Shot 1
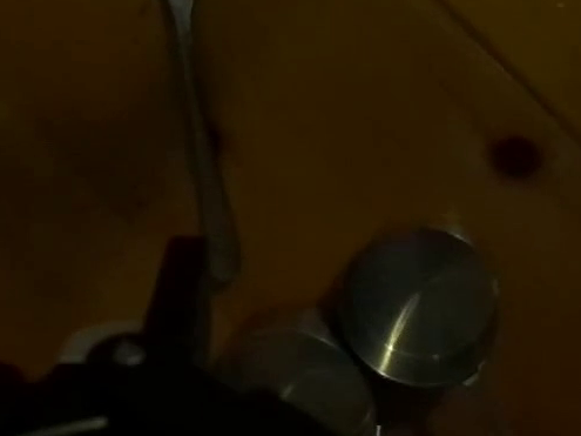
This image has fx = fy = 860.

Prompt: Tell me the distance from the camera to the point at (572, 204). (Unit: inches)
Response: About 13.1 in

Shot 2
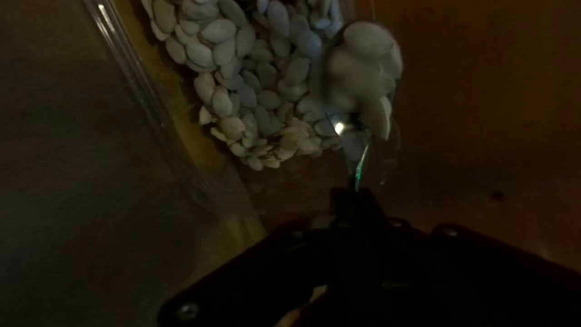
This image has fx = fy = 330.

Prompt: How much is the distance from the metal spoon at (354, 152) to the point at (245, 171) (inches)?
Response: About 5.8 in

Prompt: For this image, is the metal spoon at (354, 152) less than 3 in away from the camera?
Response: No

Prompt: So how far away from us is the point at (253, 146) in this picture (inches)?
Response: About 9.3 in

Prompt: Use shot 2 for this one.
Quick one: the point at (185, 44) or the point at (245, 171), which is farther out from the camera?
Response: The point at (245, 171)

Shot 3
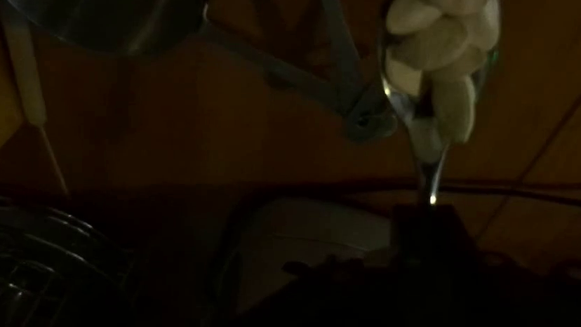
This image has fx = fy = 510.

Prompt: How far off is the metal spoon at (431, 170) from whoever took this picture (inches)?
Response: About 6.0 in

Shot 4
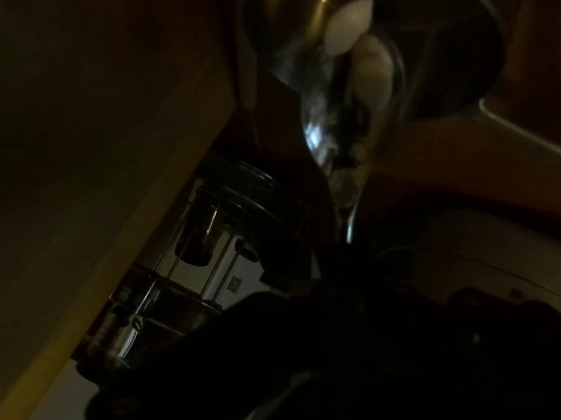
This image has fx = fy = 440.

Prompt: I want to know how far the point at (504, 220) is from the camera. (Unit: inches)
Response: About 11.3 in

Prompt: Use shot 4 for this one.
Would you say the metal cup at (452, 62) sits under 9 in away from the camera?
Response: Yes

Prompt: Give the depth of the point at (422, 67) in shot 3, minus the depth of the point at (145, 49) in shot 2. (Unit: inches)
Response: -2.6 in

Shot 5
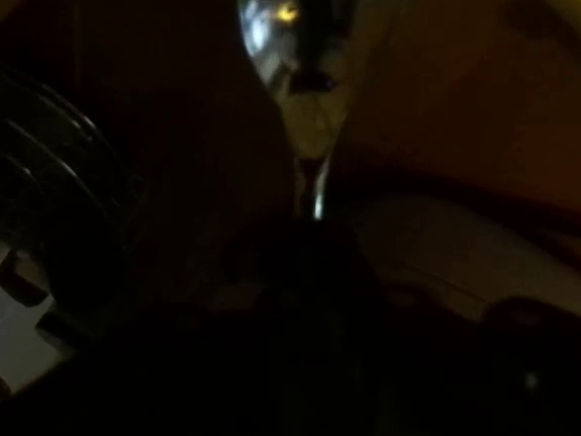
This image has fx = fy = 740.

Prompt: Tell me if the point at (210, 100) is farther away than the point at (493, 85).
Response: Yes

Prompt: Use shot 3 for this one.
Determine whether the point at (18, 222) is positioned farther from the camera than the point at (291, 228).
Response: Yes

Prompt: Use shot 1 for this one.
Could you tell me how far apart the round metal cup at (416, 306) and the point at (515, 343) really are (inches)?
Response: About 2.2 in

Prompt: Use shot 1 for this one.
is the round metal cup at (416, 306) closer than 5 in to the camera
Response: No

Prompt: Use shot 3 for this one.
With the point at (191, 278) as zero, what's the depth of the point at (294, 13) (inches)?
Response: About -9.4 in

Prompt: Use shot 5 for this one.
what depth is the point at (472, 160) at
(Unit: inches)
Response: About 11.2 in

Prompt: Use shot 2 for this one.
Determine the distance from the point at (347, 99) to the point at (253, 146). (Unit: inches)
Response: About 4.0 in

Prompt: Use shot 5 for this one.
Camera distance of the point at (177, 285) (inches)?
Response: About 21.8 in

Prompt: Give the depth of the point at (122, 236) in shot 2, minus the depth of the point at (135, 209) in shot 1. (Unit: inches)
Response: -6.9 in

